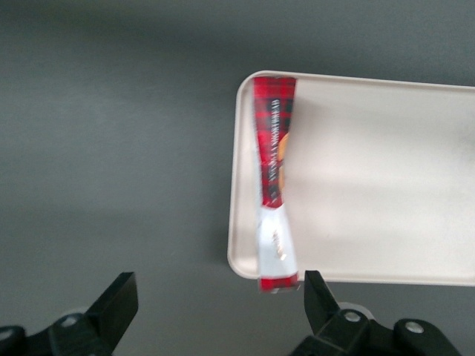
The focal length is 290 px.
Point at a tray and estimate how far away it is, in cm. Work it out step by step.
Pixel: (380, 190)
Endpoints: (350, 281), (357, 78)
Span in the image = √((357 − 350)² + (281 − 78)²) = 203 px
True span ≈ 27.2 cm
Depth = focal length × true span ÷ span in the image = 290 × 27.2 ÷ 203 = 38.9 cm
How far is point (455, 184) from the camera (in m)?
0.385
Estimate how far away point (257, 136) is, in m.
0.340
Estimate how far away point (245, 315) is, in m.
0.404
